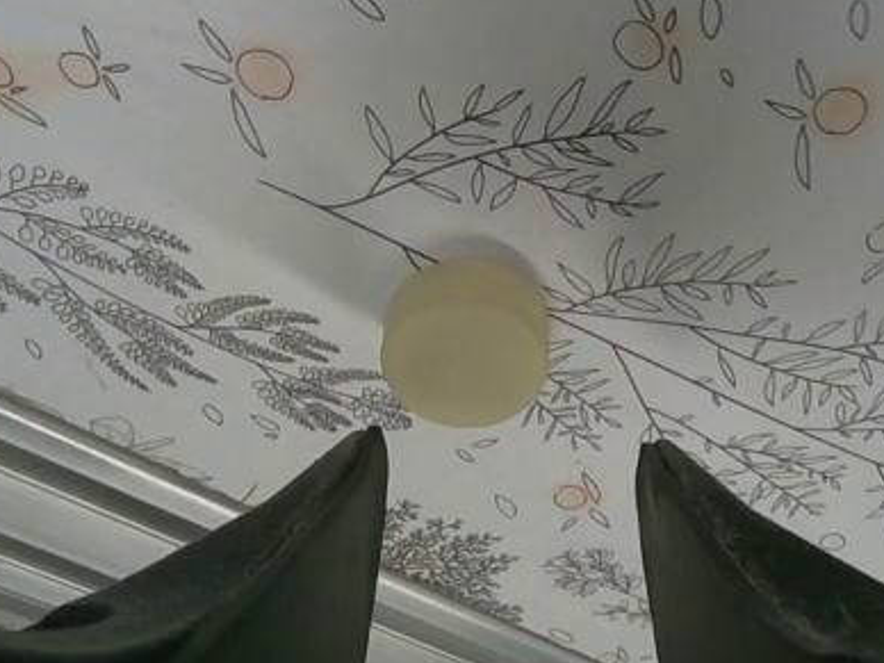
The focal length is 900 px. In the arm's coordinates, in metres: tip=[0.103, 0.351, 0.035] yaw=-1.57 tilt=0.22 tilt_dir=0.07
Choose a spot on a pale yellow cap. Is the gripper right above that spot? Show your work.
Pale yellow cap: at (465, 326)
Spot straight below the gripper: (510, 399)
Offset right in the image ≈ -0.008 m
Offset up in the image ≈ 0.015 m
Image right, in the arm's axes = (cos(yaw), sin(yaw)) = (cos(-1.57), sin(-1.57)) = (0.001, -1.000)
Image up, in the arm's axes = (-sin(yaw), cos(yaw)) = (1.000, 0.001)
Move = offset right × image right + offset up × image up = -0.008 × (0.001, -1.000) + 0.015 × (1.000, 0.001) = (0.015, 0.008) m
Target = tip + move = (0.103, 0.351) + (0.015, 0.008) = (0.118, 0.359) m
Distance to move = √(0.015² + 0.008²) = 0.017 m
Lined up (within 0.02 m)? 0.017 < 0.02, so yes
